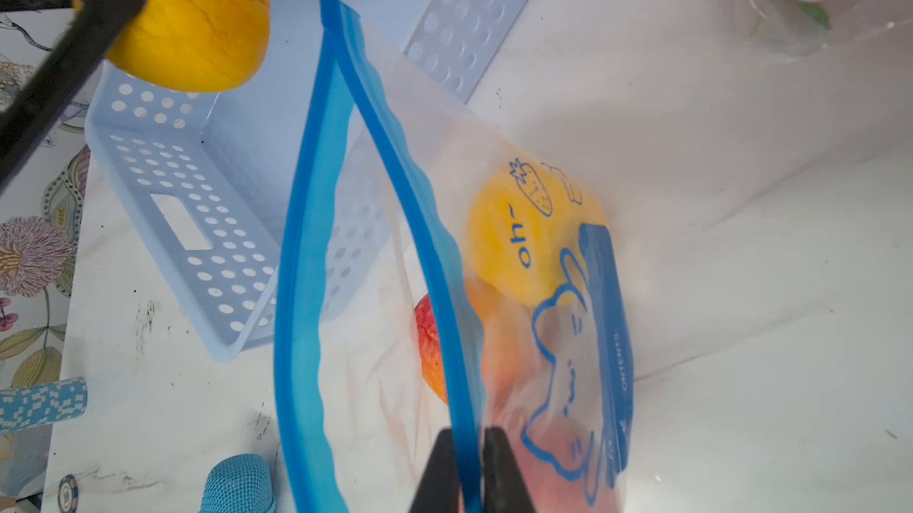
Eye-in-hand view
Is the yellow fruit @ [193, 44] sitting left or right of the fingertips?
left
How much more must the gripper move forward for its fingers to be level with the yellow fruit @ [193, 44]? A rough figure will do. Spell it out.
nine centimetres
